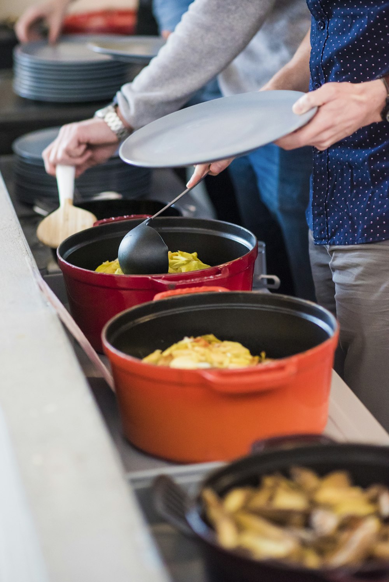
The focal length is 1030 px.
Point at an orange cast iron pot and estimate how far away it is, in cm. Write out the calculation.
Pixel: (217, 391)
Edges: (116, 388), (332, 358)
Size in the image = √((332 - 116)² + (388 - 358)²) = 218 px
Actual size ≈ 25.6 cm
Depth = focal length × actual size / size in the image = 1030 × 25.6 / 218 = 121.0 cm
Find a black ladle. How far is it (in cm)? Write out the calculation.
Pixel: (146, 245)
Edges: (128, 273), (207, 172)
Size in the image = √((207 - 128)² + (273 - 172)²) = 128 px
Actual size ≈ 18.4 cm
Depth = focal length × actual size / size in the image = 1030 × 18.4 / 128 = 148.1 cm
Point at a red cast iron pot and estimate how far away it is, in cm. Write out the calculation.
Pixel: (142, 288)
Edges: (65, 284), (256, 243)
Size in the image = √((256 - 65)² + (284 - 243)²) = 195 px
Actual size ≈ 28.1 cm
Depth = focal length × actual size / size in the image = 1030 × 28.1 / 195 = 148.4 cm
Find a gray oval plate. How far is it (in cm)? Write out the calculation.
Pixel: (215, 129)
Edges: (120, 154), (314, 110)
Size in the image = √((314 - 120)² + (154 - 110)²) = 199 px
Actual size ≈ 28.8 cm
Depth = focal length × actual size / size in the image = 1030 × 28.8 / 199 = 149.1 cm
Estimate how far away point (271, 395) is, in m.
1.171
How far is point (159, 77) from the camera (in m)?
1.960
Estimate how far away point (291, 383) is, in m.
1.176
